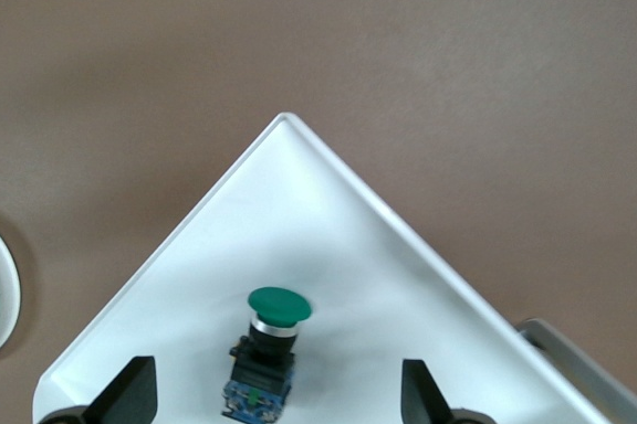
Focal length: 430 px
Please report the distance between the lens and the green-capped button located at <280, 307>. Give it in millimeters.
254 mm
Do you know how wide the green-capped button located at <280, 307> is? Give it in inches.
1.5 in
